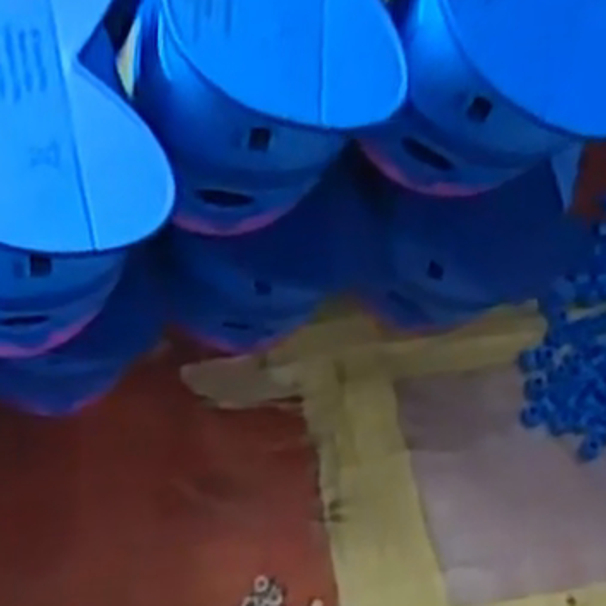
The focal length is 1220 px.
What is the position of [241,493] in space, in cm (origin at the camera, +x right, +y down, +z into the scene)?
(-2.1, 6.5, 41.2)

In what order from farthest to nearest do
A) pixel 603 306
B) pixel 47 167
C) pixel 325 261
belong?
1. pixel 603 306
2. pixel 325 261
3. pixel 47 167

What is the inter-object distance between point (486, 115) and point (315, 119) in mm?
55

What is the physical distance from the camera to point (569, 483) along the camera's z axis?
0.413m

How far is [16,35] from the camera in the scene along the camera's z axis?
0.292 m

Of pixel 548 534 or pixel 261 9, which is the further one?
pixel 548 534

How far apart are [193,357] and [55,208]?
0.160 meters

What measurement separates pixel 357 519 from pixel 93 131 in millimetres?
177

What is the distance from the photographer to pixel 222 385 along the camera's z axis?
42.7 cm

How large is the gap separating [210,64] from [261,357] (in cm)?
16.2

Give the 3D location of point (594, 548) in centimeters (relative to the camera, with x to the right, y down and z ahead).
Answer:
(9.6, 8.1, 40.2)

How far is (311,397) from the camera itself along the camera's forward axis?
0.424 metres

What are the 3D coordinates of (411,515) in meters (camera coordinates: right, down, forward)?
(0.036, 0.071, 0.404)

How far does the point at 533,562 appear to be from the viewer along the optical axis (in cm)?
39.9

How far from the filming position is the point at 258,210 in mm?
346

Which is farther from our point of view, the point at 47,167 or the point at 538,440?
the point at 538,440

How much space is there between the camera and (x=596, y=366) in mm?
421

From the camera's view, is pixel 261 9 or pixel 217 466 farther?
pixel 217 466

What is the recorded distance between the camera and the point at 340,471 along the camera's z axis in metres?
0.413

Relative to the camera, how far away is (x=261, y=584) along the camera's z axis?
1.306 ft

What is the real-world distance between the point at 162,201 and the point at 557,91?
3.77 inches

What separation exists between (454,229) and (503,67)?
3.72 inches

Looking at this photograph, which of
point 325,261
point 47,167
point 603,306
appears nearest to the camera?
point 47,167
